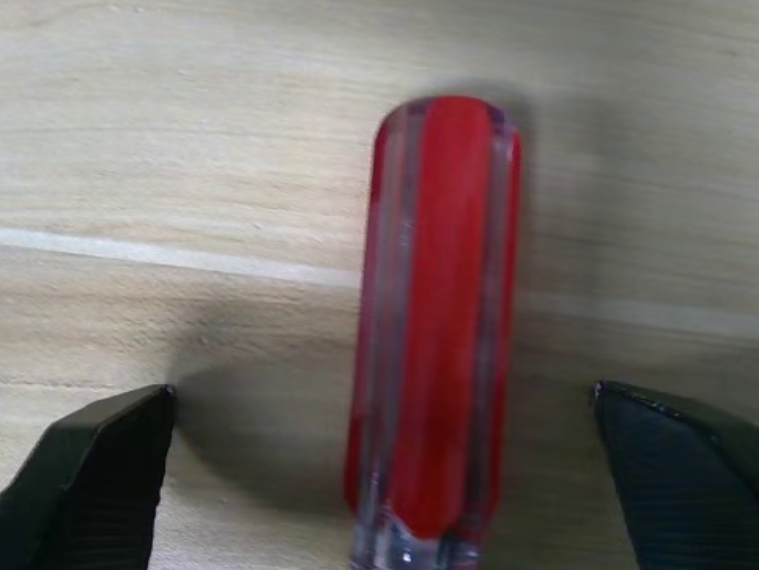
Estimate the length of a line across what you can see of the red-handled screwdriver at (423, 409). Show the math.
Physical size ≈ 2.2 cm
Endpoints: (351, 403), (505, 416)
Size in the image = sqrt((505 - 351)^2 + (416 - 403)^2) = 155 px
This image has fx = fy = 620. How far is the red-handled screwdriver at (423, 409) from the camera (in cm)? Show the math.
Depth = focal length * physical size / size in the image = 620 * 2.2 / 155 = 8.8 cm
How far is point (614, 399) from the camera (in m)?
0.088
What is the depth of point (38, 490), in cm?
6.6
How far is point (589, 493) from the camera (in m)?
0.096
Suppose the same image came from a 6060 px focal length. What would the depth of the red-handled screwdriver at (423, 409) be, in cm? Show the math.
Depth = focal length * physical size / size in the image = 6060 * 2.2 / 155 = 86.0 cm
